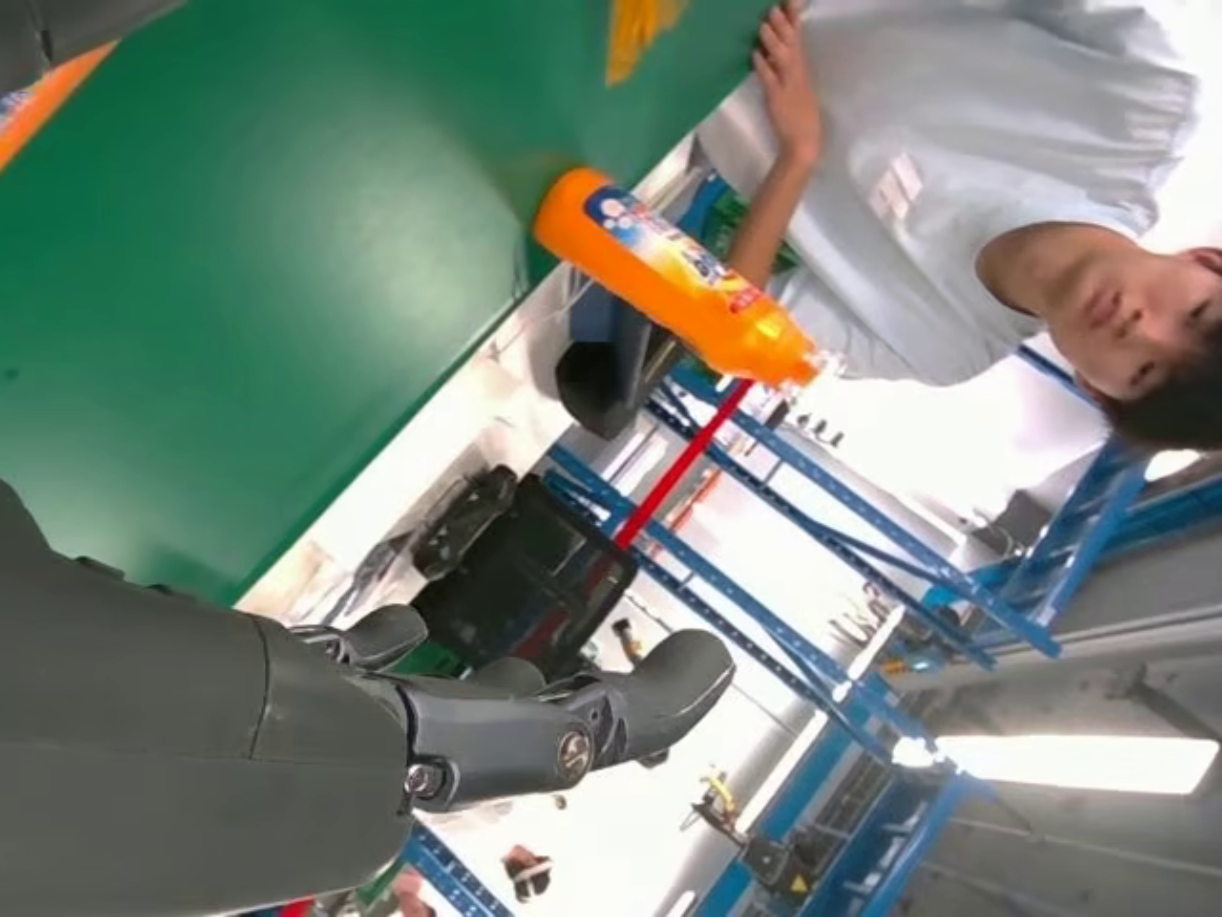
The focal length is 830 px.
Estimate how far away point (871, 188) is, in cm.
92.5
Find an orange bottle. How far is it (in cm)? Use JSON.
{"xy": [598, 228], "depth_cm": 69.1}
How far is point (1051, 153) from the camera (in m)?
0.816
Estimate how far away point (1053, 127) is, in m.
0.802
